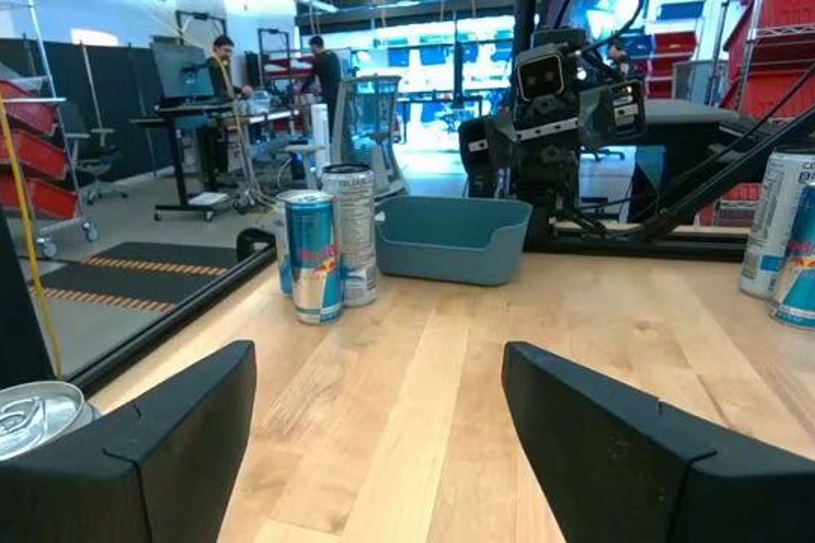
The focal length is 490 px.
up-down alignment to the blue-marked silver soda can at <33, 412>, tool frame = down 7cm
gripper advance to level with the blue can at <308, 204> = 42cm
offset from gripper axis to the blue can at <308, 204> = left 5cm, down 5cm
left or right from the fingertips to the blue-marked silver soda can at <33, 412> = left
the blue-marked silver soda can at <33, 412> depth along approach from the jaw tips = 8cm
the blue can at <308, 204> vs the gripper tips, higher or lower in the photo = higher
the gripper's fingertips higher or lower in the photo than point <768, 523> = higher
